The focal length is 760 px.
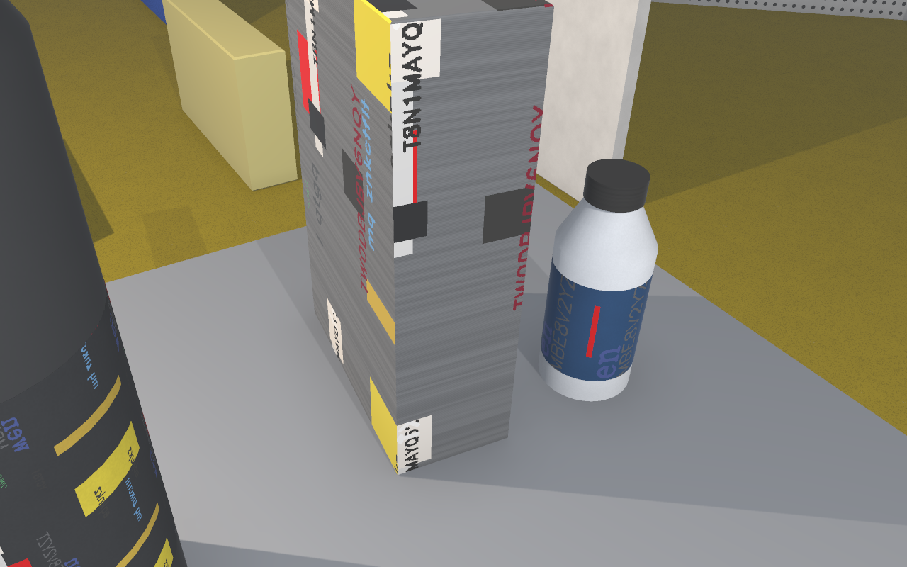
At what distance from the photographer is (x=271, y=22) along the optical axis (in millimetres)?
2855

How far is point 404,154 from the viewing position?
0.891 feet

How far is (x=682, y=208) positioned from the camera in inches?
71.80

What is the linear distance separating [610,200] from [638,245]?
0.092 ft

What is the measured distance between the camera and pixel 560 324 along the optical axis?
396 mm

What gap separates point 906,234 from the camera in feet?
5.77

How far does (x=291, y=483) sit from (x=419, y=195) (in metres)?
0.17

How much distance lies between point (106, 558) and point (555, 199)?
430 mm

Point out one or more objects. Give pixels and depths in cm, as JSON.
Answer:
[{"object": "box", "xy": [421, 204], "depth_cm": 28.7}]

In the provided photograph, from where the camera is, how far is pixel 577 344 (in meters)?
0.40

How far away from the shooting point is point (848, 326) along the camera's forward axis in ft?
4.84

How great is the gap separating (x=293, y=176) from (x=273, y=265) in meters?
1.40

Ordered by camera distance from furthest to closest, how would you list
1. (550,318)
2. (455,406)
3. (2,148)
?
(550,318), (455,406), (2,148)

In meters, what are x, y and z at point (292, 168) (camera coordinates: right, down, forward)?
(-0.390, -0.279, 1.847)

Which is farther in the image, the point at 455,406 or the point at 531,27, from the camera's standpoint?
the point at 455,406

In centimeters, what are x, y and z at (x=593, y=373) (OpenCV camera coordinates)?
(7.4, 4.7, 40.4)

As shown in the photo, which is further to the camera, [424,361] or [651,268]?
[651,268]

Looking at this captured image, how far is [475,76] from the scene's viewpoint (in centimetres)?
26.6
